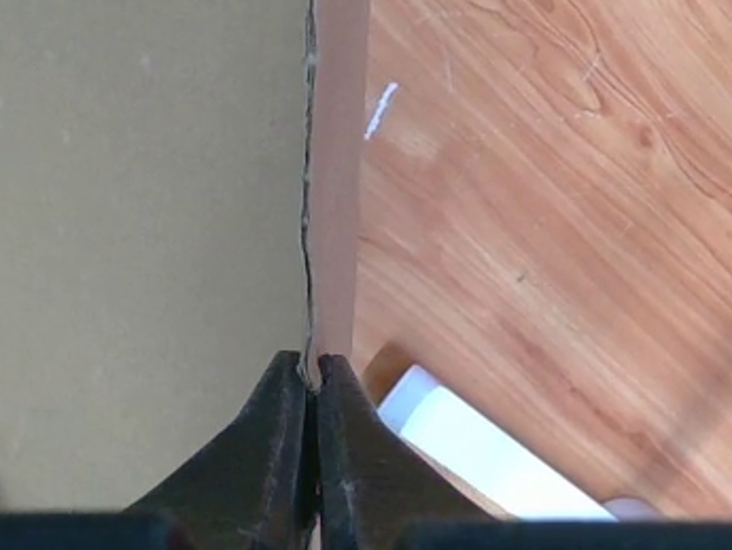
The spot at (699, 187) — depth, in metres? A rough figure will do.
Around 0.42 metres.

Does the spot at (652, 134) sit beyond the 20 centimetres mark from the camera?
Yes.

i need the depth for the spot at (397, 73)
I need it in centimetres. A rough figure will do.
Around 34 centimetres.

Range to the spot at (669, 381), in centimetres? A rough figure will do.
Around 44 centimetres.

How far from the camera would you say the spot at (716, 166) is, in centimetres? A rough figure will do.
Around 42 centimetres.

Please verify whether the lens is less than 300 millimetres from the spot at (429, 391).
No.

